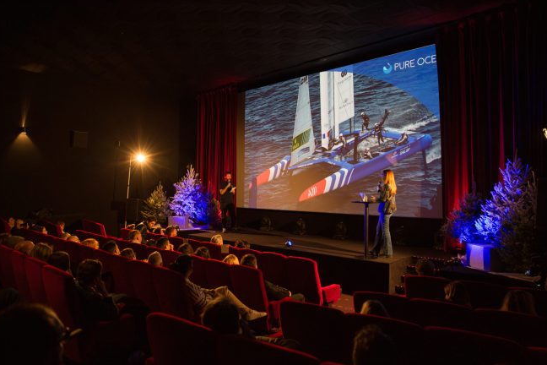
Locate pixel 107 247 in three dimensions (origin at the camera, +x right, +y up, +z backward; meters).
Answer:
(-1.92, -0.76, -4.35)

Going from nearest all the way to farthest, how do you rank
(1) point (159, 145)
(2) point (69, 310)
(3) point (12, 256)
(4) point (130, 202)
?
(2) point (69, 310)
(3) point (12, 256)
(4) point (130, 202)
(1) point (159, 145)

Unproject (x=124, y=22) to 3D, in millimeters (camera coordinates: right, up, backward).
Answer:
(-2640, 2835, -6668)

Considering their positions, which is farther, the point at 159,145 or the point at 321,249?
the point at 159,145

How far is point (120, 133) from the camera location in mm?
10671

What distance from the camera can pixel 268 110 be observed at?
33.0ft

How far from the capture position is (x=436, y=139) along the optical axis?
6908 mm

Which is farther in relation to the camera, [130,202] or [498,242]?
[130,202]

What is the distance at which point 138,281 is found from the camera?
10.9ft

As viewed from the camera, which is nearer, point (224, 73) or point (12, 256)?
point (12, 256)

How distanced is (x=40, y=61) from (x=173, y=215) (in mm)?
4858

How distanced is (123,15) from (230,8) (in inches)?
72.2

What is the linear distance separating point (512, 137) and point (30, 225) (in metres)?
9.46

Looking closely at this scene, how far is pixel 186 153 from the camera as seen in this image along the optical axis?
39.8 ft

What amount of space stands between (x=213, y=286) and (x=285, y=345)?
6.43 ft

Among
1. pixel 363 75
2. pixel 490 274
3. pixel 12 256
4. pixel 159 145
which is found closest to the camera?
pixel 12 256

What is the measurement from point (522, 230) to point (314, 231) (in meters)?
4.58

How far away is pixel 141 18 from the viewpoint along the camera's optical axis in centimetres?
649

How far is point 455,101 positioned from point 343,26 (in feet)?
8.04

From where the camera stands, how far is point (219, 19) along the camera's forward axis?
6.62 meters

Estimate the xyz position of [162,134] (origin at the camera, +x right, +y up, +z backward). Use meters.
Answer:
(-3.48, 1.49, -11.77)

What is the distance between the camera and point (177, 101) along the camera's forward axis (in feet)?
40.3

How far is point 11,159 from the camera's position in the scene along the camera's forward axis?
8737 millimetres
